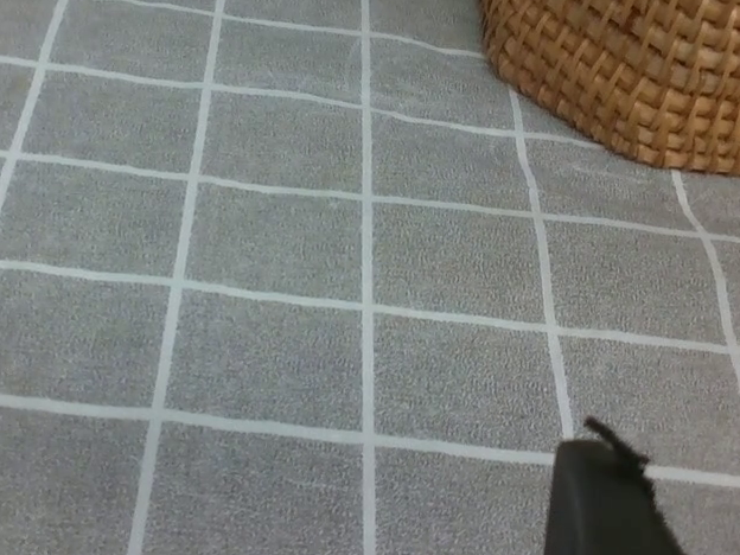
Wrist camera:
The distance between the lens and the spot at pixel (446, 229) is 29.1 cm.
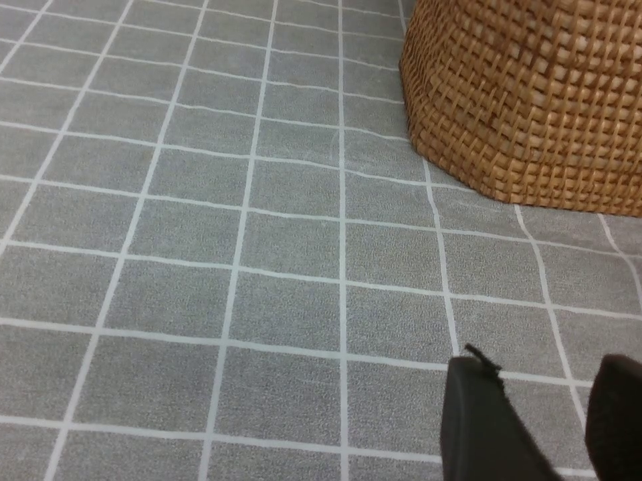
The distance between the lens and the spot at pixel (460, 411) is 9.4 cm.
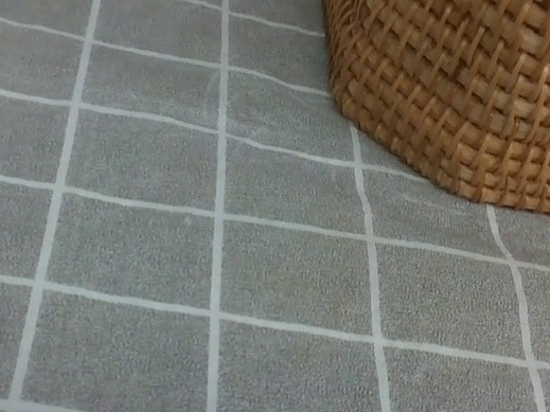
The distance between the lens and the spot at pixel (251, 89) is 34.7 cm.
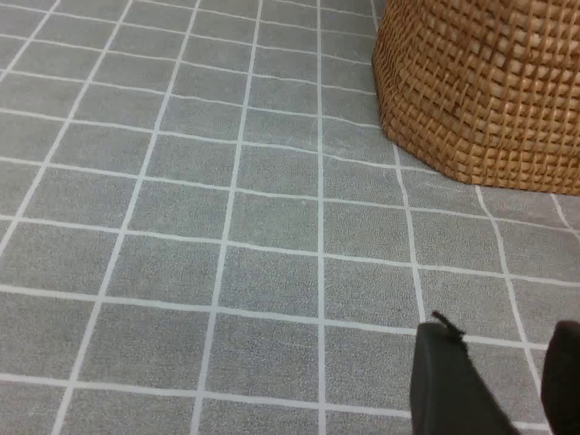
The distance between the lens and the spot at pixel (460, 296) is 26.1 cm.
